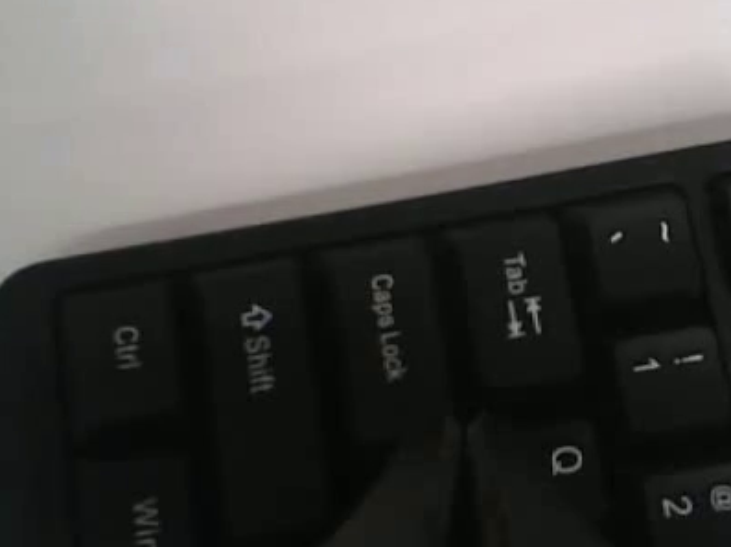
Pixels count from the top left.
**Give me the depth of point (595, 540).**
8.0 cm

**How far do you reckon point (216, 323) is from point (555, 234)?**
5.0 cm

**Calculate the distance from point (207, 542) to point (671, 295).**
7.3 cm

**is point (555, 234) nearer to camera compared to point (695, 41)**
Yes

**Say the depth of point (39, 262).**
14.3 cm

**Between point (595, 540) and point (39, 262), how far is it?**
9.7 cm

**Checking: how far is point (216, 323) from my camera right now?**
13.3 cm

